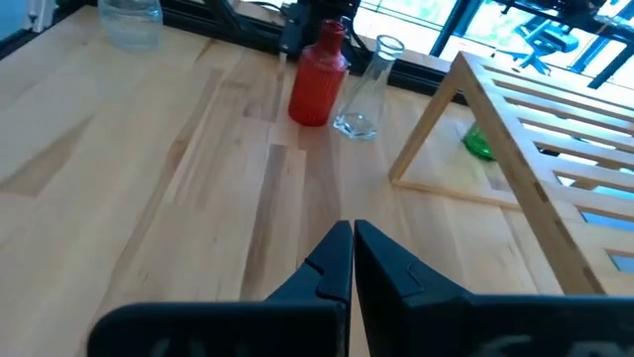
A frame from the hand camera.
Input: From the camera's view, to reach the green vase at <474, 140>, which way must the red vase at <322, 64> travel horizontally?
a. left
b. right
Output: b.
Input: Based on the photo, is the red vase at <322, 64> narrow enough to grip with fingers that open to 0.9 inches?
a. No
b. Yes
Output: a.
